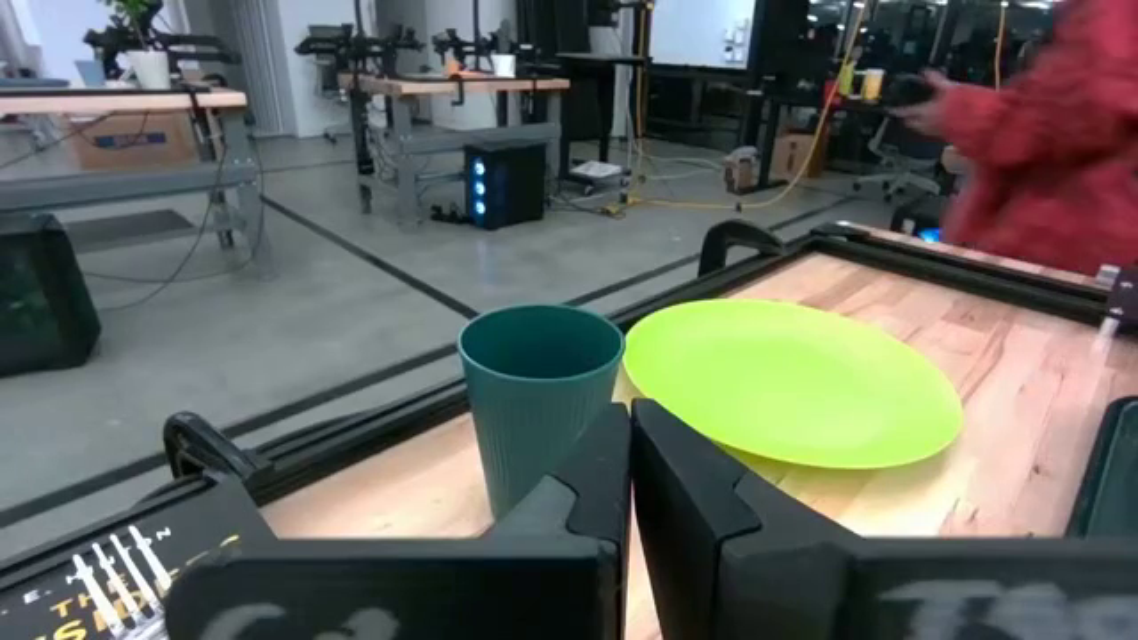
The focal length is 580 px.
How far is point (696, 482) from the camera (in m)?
0.071
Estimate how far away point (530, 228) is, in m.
3.562
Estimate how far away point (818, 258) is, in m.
0.739
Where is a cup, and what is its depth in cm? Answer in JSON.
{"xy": [539, 349], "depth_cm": 31.4}
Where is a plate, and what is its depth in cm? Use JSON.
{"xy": [788, 381], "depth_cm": 46.2}
